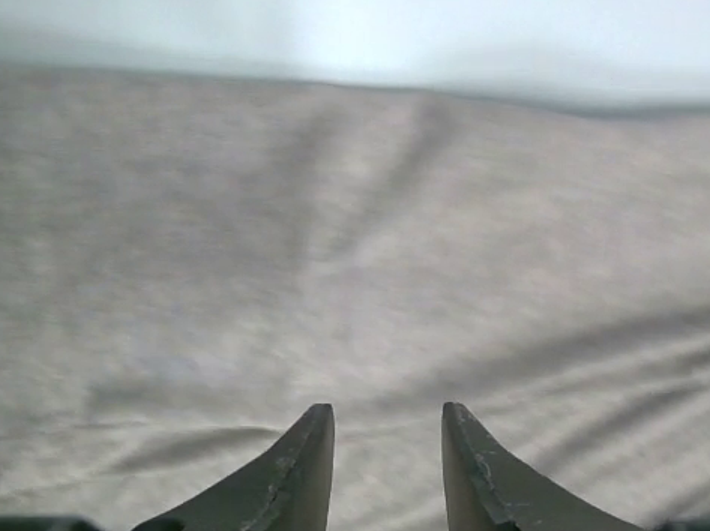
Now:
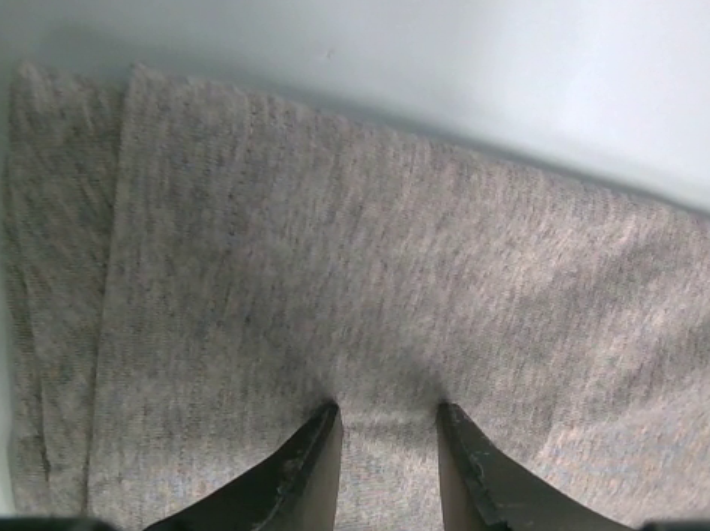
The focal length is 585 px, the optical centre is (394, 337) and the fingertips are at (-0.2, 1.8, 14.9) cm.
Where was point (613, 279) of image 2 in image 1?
[304, 146]
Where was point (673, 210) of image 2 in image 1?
[328, 88]
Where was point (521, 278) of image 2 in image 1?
[234, 159]
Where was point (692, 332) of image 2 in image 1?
[391, 173]
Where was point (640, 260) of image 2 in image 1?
[320, 128]
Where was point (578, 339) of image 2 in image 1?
[297, 195]
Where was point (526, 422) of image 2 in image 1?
[282, 265]
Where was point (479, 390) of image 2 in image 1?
[238, 249]
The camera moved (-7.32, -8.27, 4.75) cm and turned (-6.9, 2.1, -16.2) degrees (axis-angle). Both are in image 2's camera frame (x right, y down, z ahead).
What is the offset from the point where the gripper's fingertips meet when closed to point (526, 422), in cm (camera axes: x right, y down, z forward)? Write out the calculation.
Match in image 1: (282, 265)
Lens distortion: small
Without the rotation = (282, 265) rotated by (6.9, -2.1, 16.2) degrees = (292, 159)
Parallax in y = 159 - 422 = -263 px
Pixels from centre = 159 - 337 = -178 px
Depth = (focal length · move down - pixels from centre · move ahead) / parallax = (585 · (-8.27) - (-178) · 4.75) / (-263) = (-4837.95 - (-845.5)) / (-263) = -3992.45 / (-263) = 15.2 cm
Right of the camera = (x - centre x) · depth / focal length = (526 - 394) · 15.2 / 585 = 3.4 cm
Down from the camera = (y - centre y) · depth / focal length = (422 - 337) · 15.2 / 585 = 2.2 cm
Offset = (right, down, depth) - fingertips = (3.4, 2.2, 15.2) - (-0.2, 1.8, 14.9) = (3.6, 0.4, 0.3) cm
Between the fingers? maybe
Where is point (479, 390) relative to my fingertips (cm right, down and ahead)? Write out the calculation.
Match in image 1: (238, 249)
Lens distortion: small
Without the rotation = (238, 249) rotated by (6.9, -2.1, 16.2) degrees = (252, 130)
Parallax in y = 130 - 390 = -260 px
Pixels from centre = 130 - 337 = -207 px
Depth = (focal length · move down - pixels from centre · move ahead) / parallax = (585 · (-8.27) - (-207) · 4.75) / (-260) = (-4837.95 - (-983.25)) / (-260) = -3854.7 / (-260) = 14.8 cm
Right of the camera = (x - centre x) · depth / focal length = (479 - 394) · 14.8 / 585 = 2.2 cm
Down from the camera = (y - centre y) · depth / focal length = (390 - 337) · 14.8 / 585 = 1.3 cm
Offset = (right, down, depth) - fingertips = (2.2, 1.3, 14.8) - (-0.2, 1.8, 14.9) = (2.4, -0.5, -0.1) cm
Between the fingers? maybe
